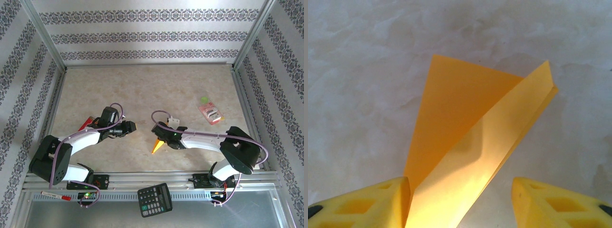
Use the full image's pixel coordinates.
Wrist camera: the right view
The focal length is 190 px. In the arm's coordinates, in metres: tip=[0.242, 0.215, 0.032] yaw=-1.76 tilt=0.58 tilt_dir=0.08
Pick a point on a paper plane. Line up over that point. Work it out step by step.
Paper plane: pixel (464, 142)
Going straight down, the gripper lands at: (463, 182)
Gap right in the image ≈ 0.001 m
Gap up in the image ≈ 0.022 m
Image right, in the arm's axes = (cos(yaw), sin(yaw)) = (cos(-1.76), sin(-1.76)) = (-0.188, -0.982)
Image up, in the arm's axes = (-sin(yaw), cos(yaw)) = (0.982, -0.188)
Move = gap right · image right + gap up · image up = 0.001 · (-0.188, -0.982) + 0.022 · (0.982, -0.188) = (0.021, -0.005) m
New position = tip + move = (0.242, 0.215) + (0.021, -0.005) = (0.263, 0.210) m
Length of the move = √(0.021² + (-0.005)²) = 0.022 m
Lined up before the move (within 0.02 m)? 0.022 ≥ 0.02, so no
